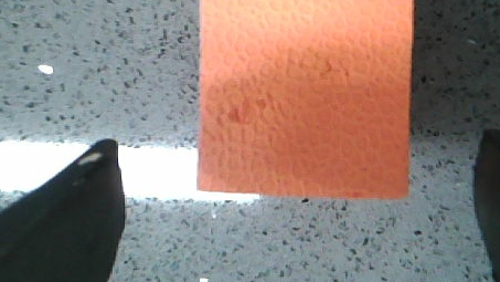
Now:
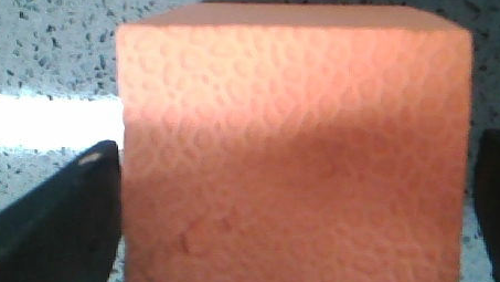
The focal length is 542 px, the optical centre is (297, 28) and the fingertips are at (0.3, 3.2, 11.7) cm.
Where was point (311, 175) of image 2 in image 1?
[316, 72]
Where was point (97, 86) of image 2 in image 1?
[160, 52]
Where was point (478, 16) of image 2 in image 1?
[434, 1]
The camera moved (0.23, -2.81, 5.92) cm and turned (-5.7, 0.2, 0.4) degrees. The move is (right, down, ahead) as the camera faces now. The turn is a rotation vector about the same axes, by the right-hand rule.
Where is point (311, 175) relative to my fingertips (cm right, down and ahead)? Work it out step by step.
Same point in image 1: (316, 72)
Lens distortion: small
With the camera's turn undone = (316, 72) rotated by (5.7, -0.2, -0.4) degrees = (314, 18)
Disparity in y = 18 - 175 = -157 px
Pixels from centre = 18 - 28 = -10 px
Depth = (focal length * move down - pixels from centre * move ahead) / disparity = (542 * (-2.81) - (-10) * 5.92) / (-157) = (-1523.02 - (-59.2)) / (-157) = -1463.82 / (-157) = 9.3 cm
Right of the camera = (x - centre x) * depth / focal length = (311 - 297) * 9.3 / 542 = 0.2 cm
Down from the camera = (y - centre y) * depth / focal length = (175 - 28) * 9.3 / 542 = 2.5 cm
Offset = (right, down, depth) - fingertips = (0.2, 2.5, 9.3) - (0.3, 3.2, 11.7) = (-0.1, -0.7, -2.4) cm
Between the fingers? maybe
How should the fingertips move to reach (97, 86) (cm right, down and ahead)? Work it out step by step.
Same point in image 1: (160, 52)
Lens distortion: small
With the camera's turn undone = (160, 52) rotated by (5.7, -0.2, -0.4) degrees = (158, -1)
Disparity in y = -1 - 86 = -87 px
Pixels from centre = -1 - 28 = -29 px
Depth = (focal length * move down - pixels from centre * move ahead) / disparity = (542 * (-2.81) - (-29) * 5.92) / (-87) = (-1523.02 - (-171.68)) / (-87) = -1351.34 / (-87) = 15.5 cm
Right of the camera = (x - centre x) * depth / focal length = (97 - 297) * 15.5 / 542 = -5.7 cm
Down from the camera = (y - centre y) * depth / focal length = (86 - 28) * 15.5 / 542 = 1.7 cm
Offset = (right, down, depth) - fingertips = (-5.7, 1.7, 15.5) - (0.3, 3.2, 11.7) = (-6.0, -1.5, 3.8) cm
Between the fingers? no
